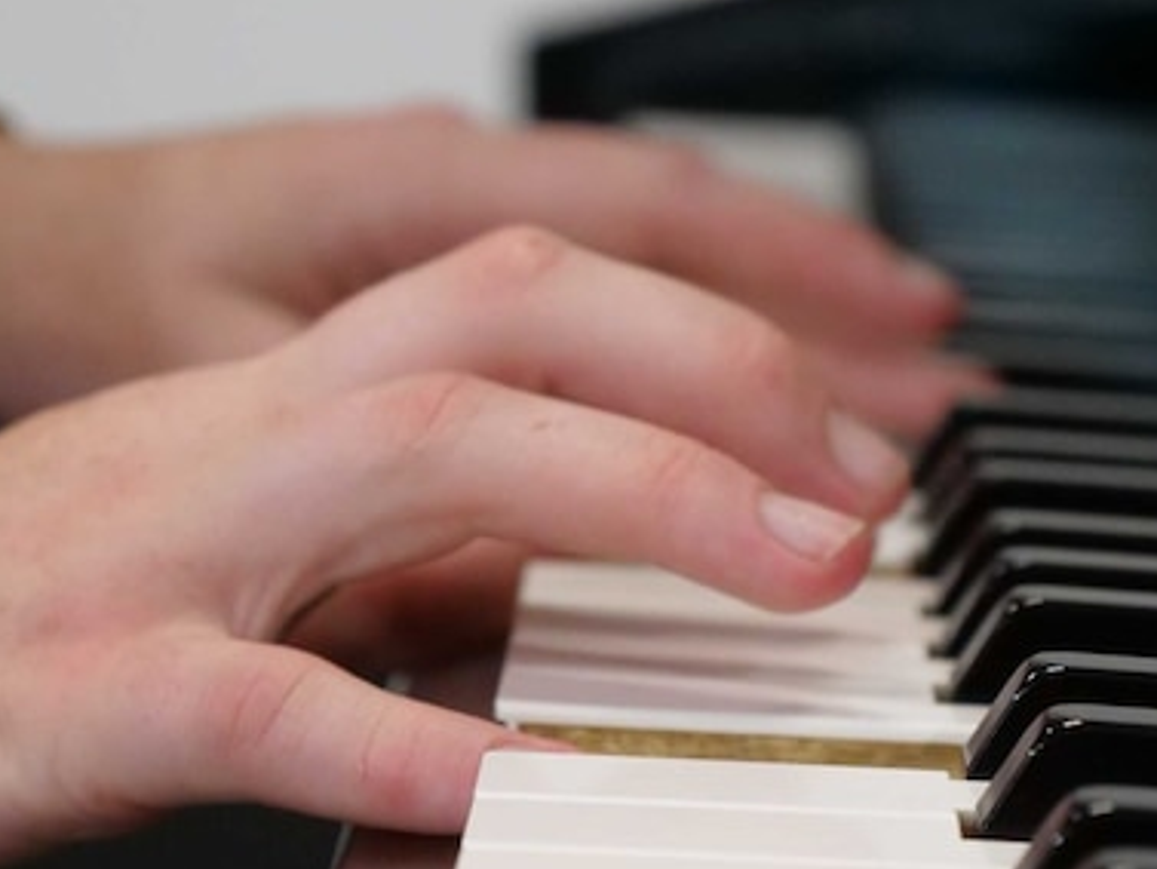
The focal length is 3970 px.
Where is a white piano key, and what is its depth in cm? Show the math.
Pixel: (735, 833)
Edge pixels: (477, 821), (1017, 845)
Size in the image = √((1017 - 477)² + (845 - 821)²) = 541 px
Actual size ≈ 4.9 cm
Distance from the camera = focal length · actual size / size in the image = 3970 · 4.9 / 541 = 36.0 cm
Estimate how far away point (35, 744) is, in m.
0.38
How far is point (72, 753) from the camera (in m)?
0.38
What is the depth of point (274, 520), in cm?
38.9
